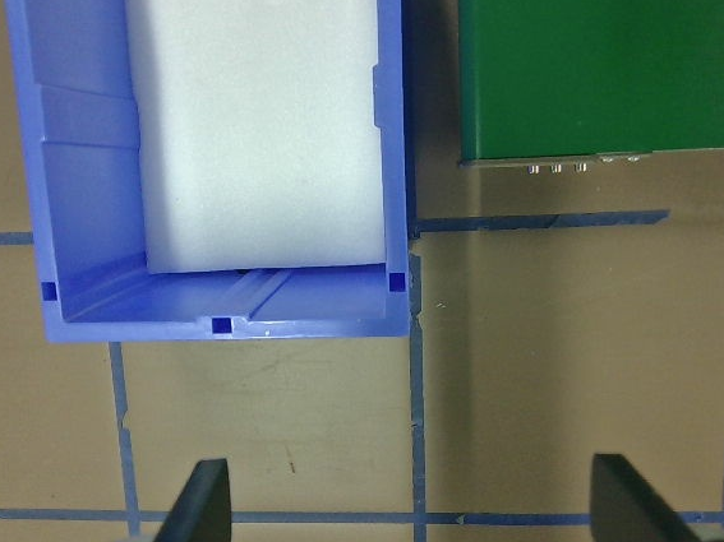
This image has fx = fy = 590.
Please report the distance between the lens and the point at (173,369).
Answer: 47.9 centimetres
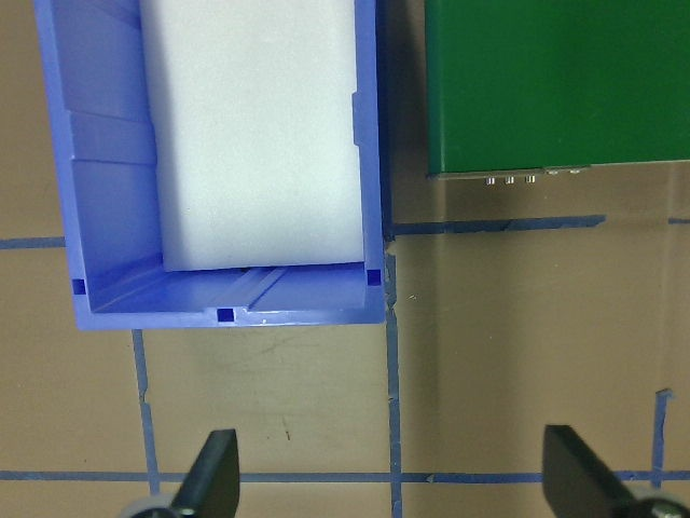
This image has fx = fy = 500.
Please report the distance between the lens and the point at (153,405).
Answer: 48.9 centimetres
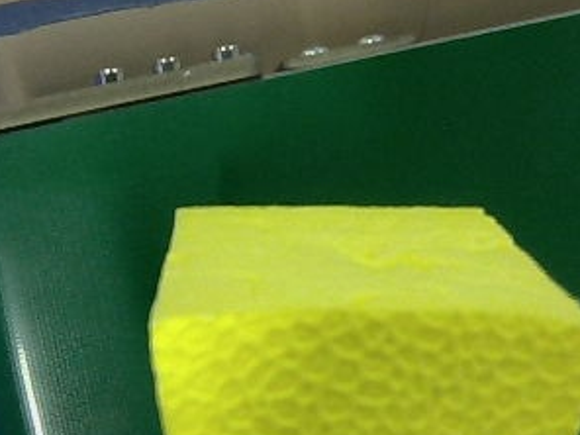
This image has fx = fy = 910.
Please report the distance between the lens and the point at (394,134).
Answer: 21.5 centimetres
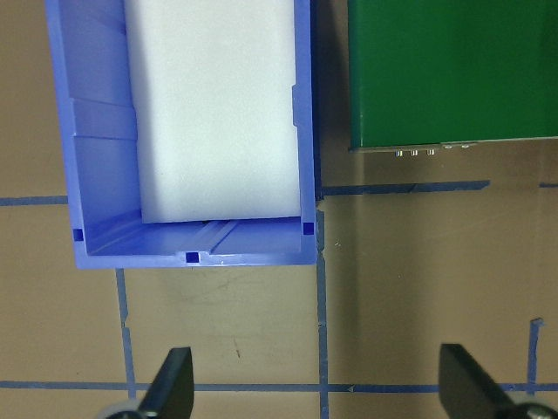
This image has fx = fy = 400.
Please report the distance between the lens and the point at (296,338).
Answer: 48.2 centimetres
